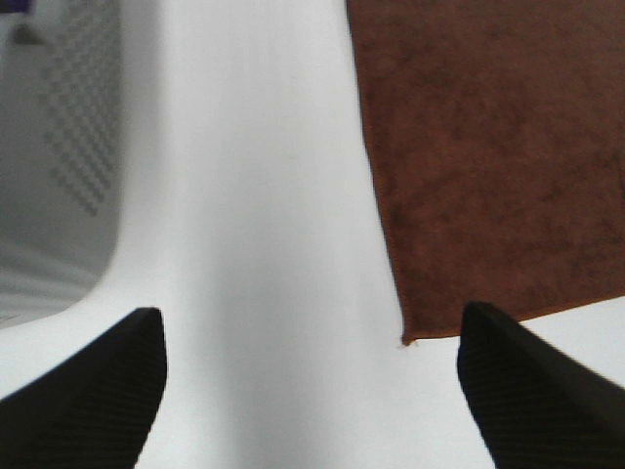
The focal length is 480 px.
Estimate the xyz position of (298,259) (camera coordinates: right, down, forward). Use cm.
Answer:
(-0.8, 3.1, 31.9)

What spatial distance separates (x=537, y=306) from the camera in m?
0.332

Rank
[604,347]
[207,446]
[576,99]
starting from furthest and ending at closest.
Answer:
[576,99] → [604,347] → [207,446]

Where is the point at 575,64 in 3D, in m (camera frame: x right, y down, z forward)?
(0.210, -0.117, 0.386)

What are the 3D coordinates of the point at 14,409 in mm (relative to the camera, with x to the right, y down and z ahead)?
(-45, 30, 74)

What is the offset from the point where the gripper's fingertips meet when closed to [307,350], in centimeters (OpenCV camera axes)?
(-0.2, 5.5, 18.5)

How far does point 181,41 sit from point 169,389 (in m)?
0.235

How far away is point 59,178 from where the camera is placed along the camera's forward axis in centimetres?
19.7

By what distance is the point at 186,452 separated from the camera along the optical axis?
0.925ft

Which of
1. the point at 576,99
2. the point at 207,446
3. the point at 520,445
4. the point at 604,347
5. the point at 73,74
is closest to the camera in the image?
the point at 520,445

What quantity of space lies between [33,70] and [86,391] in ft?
0.439

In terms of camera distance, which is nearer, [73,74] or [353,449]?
[73,74]

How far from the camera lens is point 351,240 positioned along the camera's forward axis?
0.327 meters

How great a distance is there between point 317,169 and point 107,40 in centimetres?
15.2

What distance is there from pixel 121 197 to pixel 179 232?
1.66 inches

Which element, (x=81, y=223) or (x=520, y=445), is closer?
(x=520, y=445)

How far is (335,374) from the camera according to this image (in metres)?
0.304

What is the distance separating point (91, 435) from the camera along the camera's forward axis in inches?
3.28

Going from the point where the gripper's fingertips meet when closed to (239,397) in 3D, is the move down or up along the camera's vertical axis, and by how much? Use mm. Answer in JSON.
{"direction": "down", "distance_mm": 80}

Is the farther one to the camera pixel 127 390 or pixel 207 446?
pixel 207 446

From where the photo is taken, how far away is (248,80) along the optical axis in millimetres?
347

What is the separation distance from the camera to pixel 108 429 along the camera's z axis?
9.1 cm

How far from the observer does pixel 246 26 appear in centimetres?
35.8

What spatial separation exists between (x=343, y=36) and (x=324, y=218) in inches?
5.66

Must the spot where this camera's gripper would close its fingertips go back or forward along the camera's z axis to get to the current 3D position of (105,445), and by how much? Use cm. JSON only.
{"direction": "back", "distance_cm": 3.2}

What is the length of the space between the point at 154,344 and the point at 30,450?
0.047 metres

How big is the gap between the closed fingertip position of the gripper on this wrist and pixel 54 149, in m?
0.137
